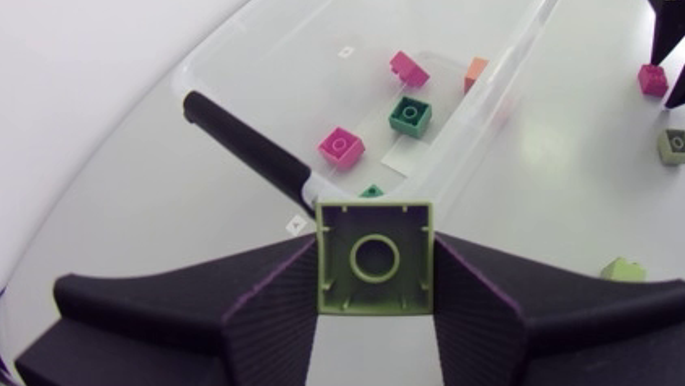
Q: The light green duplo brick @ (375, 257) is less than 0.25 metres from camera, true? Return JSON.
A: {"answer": true}
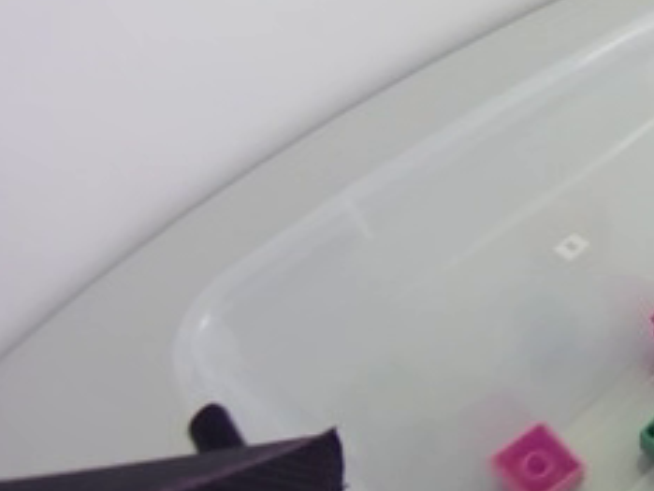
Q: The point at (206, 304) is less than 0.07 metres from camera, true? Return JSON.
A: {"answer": false}
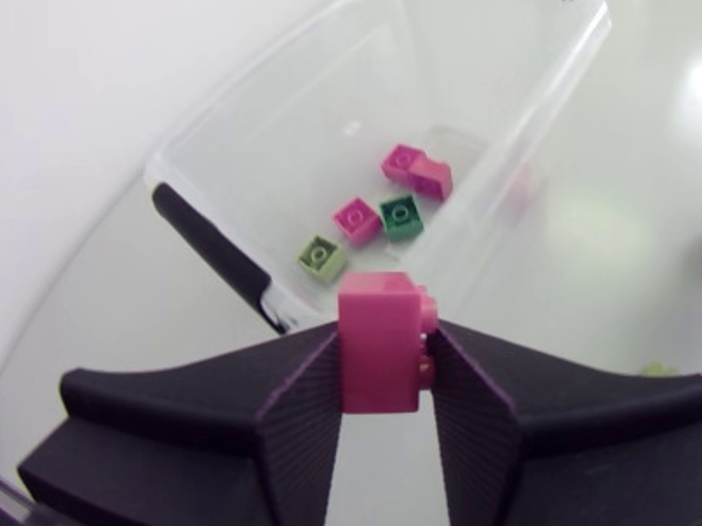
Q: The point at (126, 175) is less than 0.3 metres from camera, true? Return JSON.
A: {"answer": false}
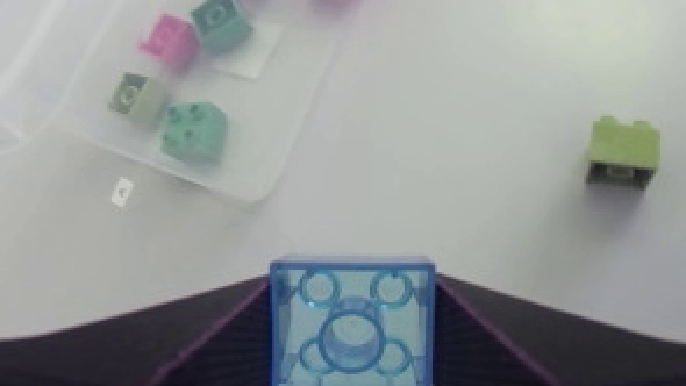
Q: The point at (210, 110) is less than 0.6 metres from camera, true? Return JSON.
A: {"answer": true}
